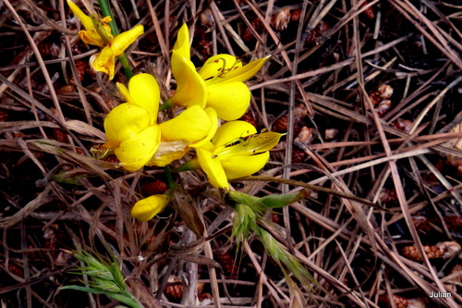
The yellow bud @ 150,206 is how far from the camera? That's 19.2 cm.
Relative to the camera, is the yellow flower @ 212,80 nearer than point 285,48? Yes.
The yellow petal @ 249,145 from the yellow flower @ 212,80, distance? I get 2.2 cm.
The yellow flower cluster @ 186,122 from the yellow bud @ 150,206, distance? Approximately 3.2 cm.
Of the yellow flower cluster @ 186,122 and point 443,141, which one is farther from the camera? Point 443,141.
